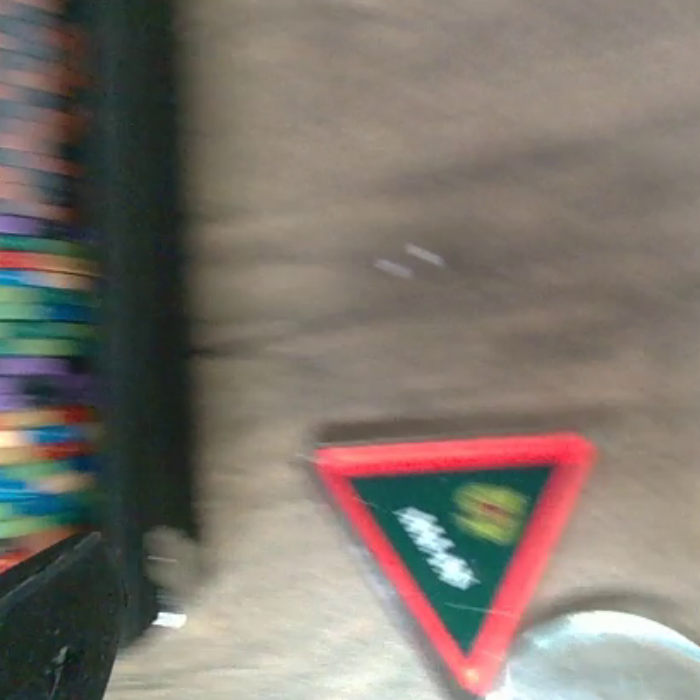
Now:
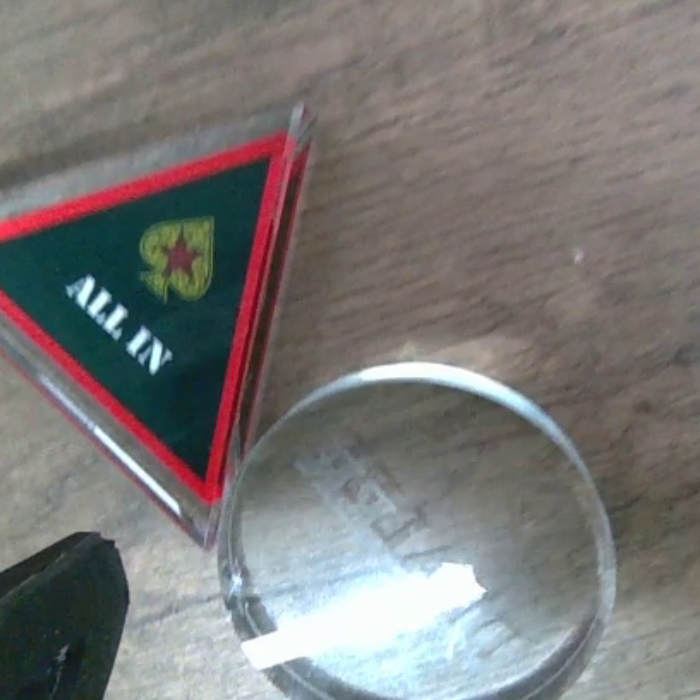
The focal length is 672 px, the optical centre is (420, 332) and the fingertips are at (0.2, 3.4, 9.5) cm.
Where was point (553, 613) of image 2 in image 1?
out of view
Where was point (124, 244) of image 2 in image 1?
[448, 492]
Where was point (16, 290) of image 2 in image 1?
[370, 508]
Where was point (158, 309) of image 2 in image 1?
[465, 542]
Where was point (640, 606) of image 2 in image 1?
out of view
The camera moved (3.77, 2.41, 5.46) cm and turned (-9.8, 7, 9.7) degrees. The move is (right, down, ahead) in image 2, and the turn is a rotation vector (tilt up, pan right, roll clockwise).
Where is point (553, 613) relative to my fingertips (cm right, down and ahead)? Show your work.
In image 1: out of view, so can't triangulate
Depth ≈ 11.1 cm
Right of the camera = (x - centre x) · depth / focal length = (553 - 420) · 11.1 / 672 = 2.2 cm
Down from the camera = (y - centre y) · depth / focal length = (613 - 332) · 11.1 / 672 = 4.6 cm
Offset = (right, down, depth) - fingertips = (2.2, 4.6, 11.1) - (0.2, 3.4, 9.5) = (2.0, 1.2, 1.6) cm
Between the fingers? maybe
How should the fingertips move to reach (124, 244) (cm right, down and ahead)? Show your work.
In image 1: (448, 492)
Lens distortion: small
Corrected for the turn = (448, 492) rotated by (9.8, -7, -9.7) degrees = (383, 375)
Shift in x = 383 - 124 = 259 px
Pixels from centre = 383 - 420 = -37 px
Depth = (focal length · move right - pixels from centre · move ahead) / shift = (672 · 3.77 - (-37) · 5.46) / 259 = (2533.44 - (-202.02)) / 259 = 2735.46 / 259 = 10.6 cm
Right of the camera = (x - centre x) · depth / focal length = (124 - 420) · 10.6 / 672 = -4.7 cm
Down from the camera = (y - centre y) · depth / focal length = (244 - 332) · 10.6 / 672 = -1.4 cm
Offset = (right, down, depth) - fingertips = (-4.7, -1.4, 10.6) - (0.2, 3.4, 9.5) = (-4.9, -4.8, 1.1) cm
Between the fingers? no
